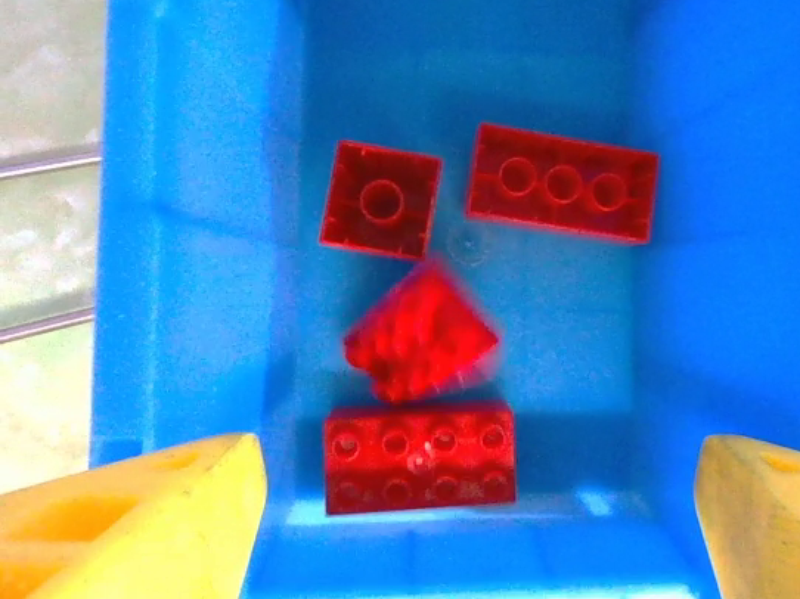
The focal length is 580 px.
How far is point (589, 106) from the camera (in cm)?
22.3
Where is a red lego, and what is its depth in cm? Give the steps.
Location: (588, 188)
Edge pixels: (473, 169), (652, 198)
Size in pixels = √((652 − 473)² + (198 − 169)²) = 181 px
Physical size ≈ 6.3 cm
Depth = focal length × physical size / size in pixels = 580 × 6.3 / 181 = 20.2 cm
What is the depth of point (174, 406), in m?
0.112
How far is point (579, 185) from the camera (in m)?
0.198
